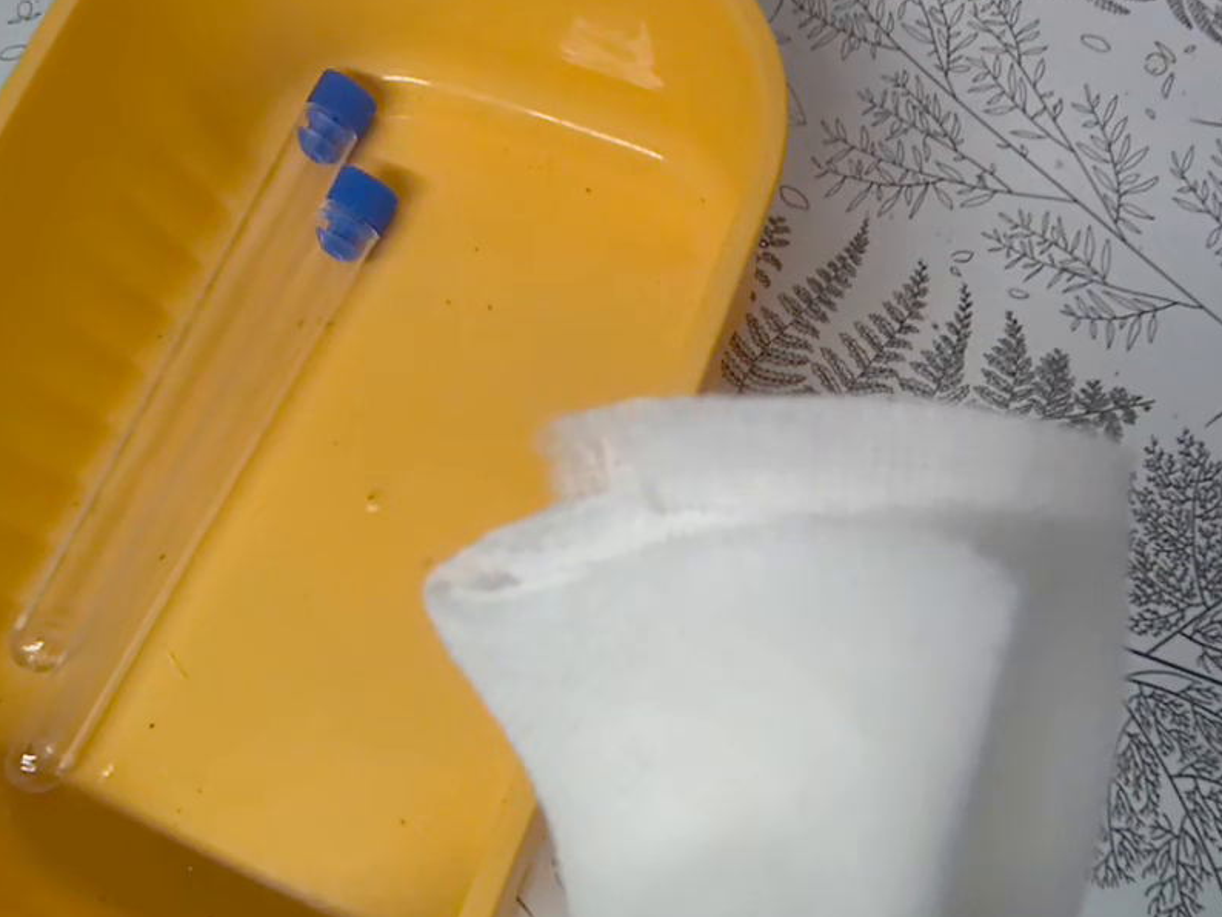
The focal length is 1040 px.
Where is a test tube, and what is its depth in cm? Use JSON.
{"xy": [283, 280], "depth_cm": 27.5}
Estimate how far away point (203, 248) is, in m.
0.272
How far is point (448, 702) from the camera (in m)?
0.247
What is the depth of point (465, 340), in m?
0.270
